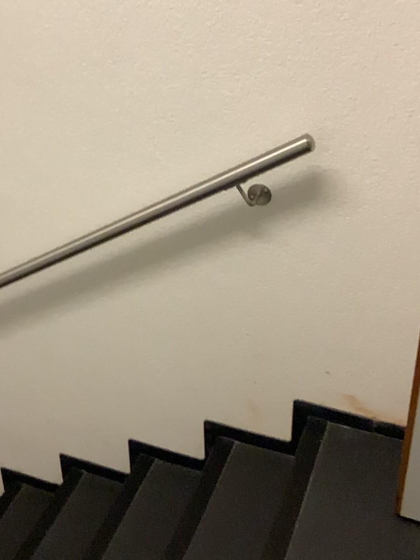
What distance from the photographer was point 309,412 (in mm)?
2280

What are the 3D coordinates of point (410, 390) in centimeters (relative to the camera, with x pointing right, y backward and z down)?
(44, -181, 24)

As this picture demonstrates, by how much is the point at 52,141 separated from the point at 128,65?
328 mm

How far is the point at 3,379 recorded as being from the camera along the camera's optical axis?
269cm

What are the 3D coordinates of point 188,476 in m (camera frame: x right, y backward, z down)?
(-0.07, -2.52, 0.61)

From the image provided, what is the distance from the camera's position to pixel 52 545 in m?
2.52

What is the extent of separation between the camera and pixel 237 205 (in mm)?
1984

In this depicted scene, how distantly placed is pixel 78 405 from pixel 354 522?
1.01m

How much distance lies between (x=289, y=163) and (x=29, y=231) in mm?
831

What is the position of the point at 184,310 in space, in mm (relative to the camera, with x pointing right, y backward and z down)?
(-71, -2239, 85)

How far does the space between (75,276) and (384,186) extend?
3.12 feet

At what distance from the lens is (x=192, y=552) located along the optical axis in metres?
2.08

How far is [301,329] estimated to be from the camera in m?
2.14

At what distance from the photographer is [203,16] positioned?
1.74 meters

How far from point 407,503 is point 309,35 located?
110 centimetres

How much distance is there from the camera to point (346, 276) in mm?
2000

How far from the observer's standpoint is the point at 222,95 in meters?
1.83
